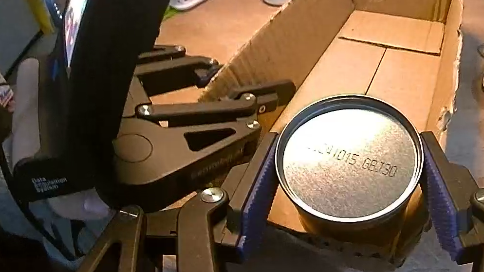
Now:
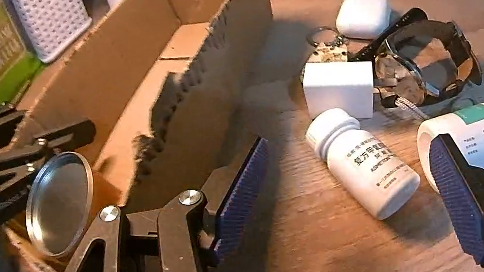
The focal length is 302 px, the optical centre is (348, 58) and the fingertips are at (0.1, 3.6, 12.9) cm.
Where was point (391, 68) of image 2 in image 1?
out of view
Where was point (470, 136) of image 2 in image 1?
out of view
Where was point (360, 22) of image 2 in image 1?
out of view
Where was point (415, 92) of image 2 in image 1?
out of view
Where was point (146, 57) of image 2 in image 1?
[328, 33]
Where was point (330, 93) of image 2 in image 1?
out of view
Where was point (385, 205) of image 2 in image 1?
out of view
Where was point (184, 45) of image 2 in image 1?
[367, 30]
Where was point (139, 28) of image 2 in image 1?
[327, 5]
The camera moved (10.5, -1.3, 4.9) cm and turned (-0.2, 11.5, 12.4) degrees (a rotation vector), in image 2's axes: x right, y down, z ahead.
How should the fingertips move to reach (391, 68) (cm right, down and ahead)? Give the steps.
Same point in image 1: out of view, so can't triangulate
Depth: about 18.4 cm
Right of the camera = (x - centre x) * depth / focal length = (391 - 348) * 18.4 / 302 = 2.6 cm
Down from the camera = (y - centre y) * depth / focal length = (68 - 58) * 18.4 / 302 = 0.6 cm
From the fingertips = (right, down, depth) - fingertips = (2.6, 0.6, 18.4) - (0.1, 3.6, 12.9) = (2.5, -3.0, 5.5) cm
Is that point where the fingertips would close? no
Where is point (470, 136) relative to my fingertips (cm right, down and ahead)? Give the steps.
Same point in image 1: out of view, so can't triangulate
Depth: about 13.3 cm
Right of the camera: about 5.9 cm
Down from the camera: about 3.7 cm
From the fingertips = (right, down, depth) - fingertips = (5.9, 3.7, 13.3) - (0.1, 3.6, 12.9) = (5.8, 0.1, 0.4) cm
Is that point where the fingertips would close? no
